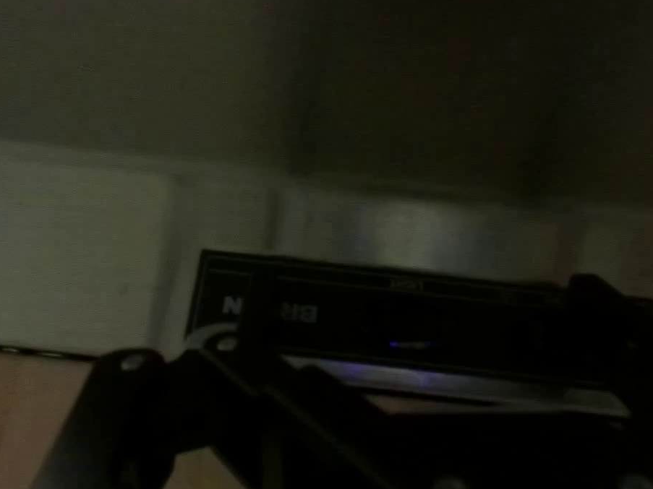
- the camera and the surface at [266, 19] more than 7 centimeters apart?
- yes
- In this picture, how far from the camera is the surface at [84, 43]?
- It's about 14.6 centimeters away.
- Pick the farther one: the surface at [254, 211] or the surface at [142, 366].
- The surface at [254, 211] is more distant.
- How far away from the viewer does the surface at [70, 51] sit?
- Roughly 14.8 centimeters from the viewpoint.
- What is the depth value of the surface at [9, 169]?
- 17.5 centimeters.
